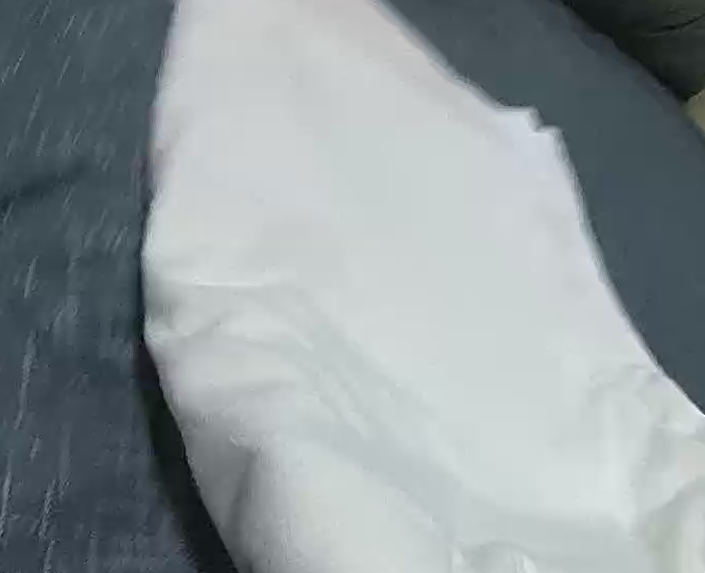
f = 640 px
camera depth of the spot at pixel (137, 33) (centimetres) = 22.1
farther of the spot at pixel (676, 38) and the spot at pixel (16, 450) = spot at pixel (676, 38)
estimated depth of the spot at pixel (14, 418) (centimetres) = 12.5
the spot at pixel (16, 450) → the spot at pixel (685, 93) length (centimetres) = 115.9
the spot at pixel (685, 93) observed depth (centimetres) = 99.7
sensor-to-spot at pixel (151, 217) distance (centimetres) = 17.5
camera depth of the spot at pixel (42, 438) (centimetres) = 12.7
